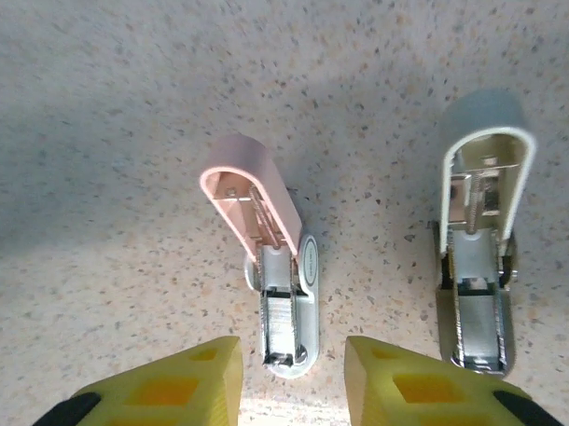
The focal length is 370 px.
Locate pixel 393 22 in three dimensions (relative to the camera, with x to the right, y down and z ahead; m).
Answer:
(0.051, -0.089, 0.171)

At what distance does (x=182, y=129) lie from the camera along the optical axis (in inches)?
8.07

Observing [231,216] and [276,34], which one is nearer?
[231,216]

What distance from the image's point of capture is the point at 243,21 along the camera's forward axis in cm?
19.7

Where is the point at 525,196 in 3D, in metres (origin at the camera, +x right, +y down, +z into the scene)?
(0.098, -0.007, 0.147)

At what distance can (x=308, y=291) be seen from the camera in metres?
0.156

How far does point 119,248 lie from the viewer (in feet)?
0.699

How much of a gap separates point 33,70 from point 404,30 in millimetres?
241

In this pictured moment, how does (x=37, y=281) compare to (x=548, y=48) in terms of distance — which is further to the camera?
(x=37, y=281)

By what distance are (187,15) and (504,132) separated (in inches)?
7.39

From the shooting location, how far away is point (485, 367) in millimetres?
133

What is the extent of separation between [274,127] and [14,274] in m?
0.201

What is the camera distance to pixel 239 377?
90mm

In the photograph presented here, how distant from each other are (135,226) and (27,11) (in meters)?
0.180

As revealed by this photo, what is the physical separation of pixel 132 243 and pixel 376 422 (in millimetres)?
180

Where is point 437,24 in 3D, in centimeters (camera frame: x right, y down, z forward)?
(6.9, -8.5, 16.4)

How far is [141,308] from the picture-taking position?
0.672ft

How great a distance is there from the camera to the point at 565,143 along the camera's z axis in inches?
5.67

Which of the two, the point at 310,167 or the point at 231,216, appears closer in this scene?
the point at 231,216

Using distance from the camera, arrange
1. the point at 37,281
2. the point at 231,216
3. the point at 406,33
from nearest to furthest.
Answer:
the point at 231,216 < the point at 406,33 < the point at 37,281

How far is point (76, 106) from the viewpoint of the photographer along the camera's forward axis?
0.234 m

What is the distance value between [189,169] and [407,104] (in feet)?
0.381

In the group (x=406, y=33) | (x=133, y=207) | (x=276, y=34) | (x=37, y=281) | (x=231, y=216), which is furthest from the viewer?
(x=37, y=281)
